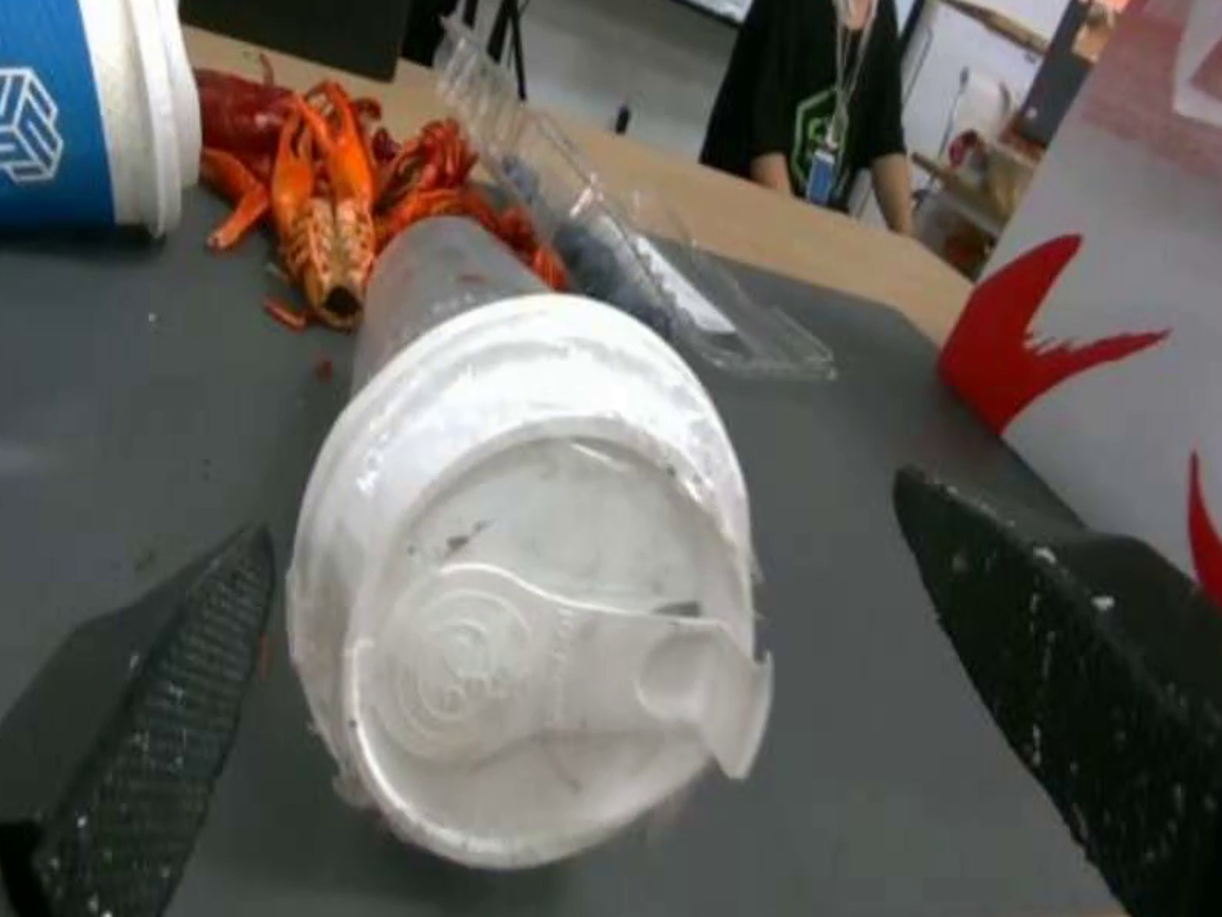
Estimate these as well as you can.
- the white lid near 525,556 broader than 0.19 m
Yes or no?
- no
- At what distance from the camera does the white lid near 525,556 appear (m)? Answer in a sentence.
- The z-distance from the camera to the white lid near 525,556 is 0.119 m.
